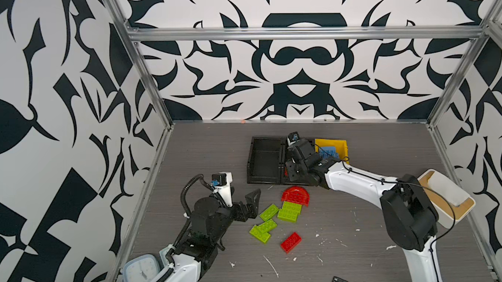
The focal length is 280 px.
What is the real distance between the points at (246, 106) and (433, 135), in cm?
84.7
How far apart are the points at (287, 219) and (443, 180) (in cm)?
54.8
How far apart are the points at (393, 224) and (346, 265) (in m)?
0.363
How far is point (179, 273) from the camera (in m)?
0.547
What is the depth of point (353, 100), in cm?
121.1
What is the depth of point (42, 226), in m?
0.628
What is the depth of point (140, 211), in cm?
102.1
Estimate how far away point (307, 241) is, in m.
0.901
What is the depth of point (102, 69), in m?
0.864
